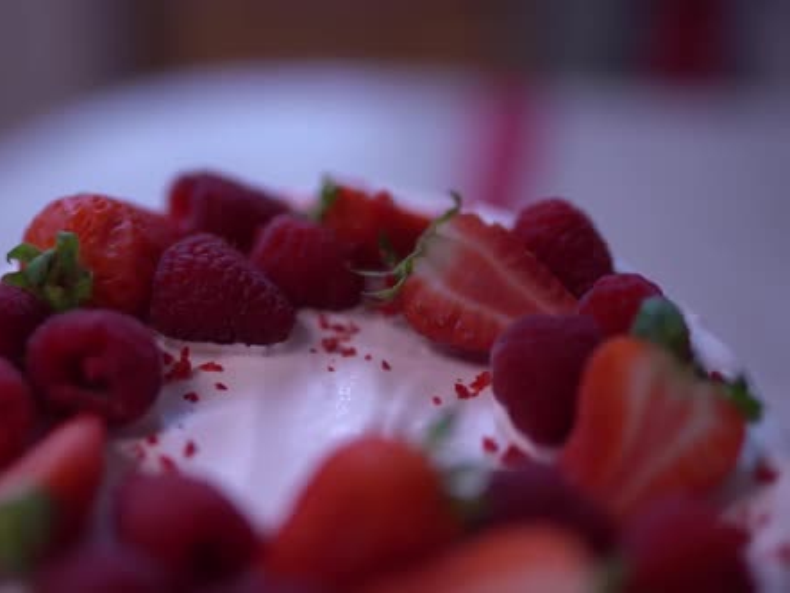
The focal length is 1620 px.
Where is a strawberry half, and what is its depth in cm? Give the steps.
Location: (653, 424)
Edge pixels: (581, 488), (703, 377)
Span in the image = √((703 − 581)² + (488 − 377)²) = 165 px
Real span ≈ 2.6 cm
Depth = focal length × real span / span in the image = 1620 × 2.6 / 165 = 25.5 cm
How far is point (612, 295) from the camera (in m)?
0.28
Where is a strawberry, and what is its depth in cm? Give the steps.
Location: (472, 283)
Edge pixels: (374, 293), (572, 297)
Span in the image = √((572 − 374)² + (297 − 293)²) = 198 px
Real span ≈ 3.7 cm
Depth = focal length × real span / span in the image = 1620 × 3.7 / 198 = 30.3 cm
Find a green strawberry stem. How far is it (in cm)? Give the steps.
Location: (680, 345)
Edge pixels: (640, 306), (760, 415)
Span in the image = √((760 − 640)² + (415 − 306)²) = 162 px
Real span ≈ 2.7 cm
Depth = focal length × real span / span in the image = 1620 × 2.7 / 162 = 27.0 cm
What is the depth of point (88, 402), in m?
0.27
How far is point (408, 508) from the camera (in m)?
0.23
